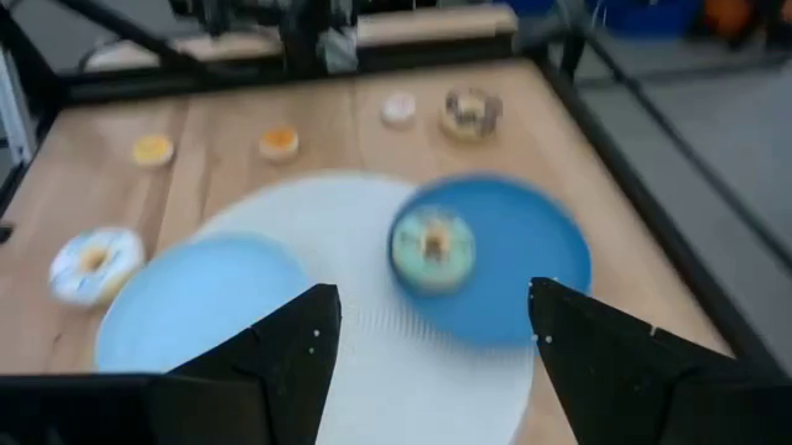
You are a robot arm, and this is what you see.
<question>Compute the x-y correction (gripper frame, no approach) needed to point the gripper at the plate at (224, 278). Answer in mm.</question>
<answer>184 mm to the left, then 135 mm down</answer>
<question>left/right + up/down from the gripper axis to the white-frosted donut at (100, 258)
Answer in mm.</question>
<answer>311 mm to the left, then 117 mm down</answer>
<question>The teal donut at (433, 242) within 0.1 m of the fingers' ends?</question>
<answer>no</answer>
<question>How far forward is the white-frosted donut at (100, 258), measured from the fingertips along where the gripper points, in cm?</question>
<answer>26.6 cm</answer>
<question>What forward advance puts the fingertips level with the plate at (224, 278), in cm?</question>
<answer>25.9 cm</answer>
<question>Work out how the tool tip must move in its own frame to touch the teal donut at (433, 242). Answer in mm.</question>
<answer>24 mm to the right, then 95 mm down, then 256 mm forward</answer>
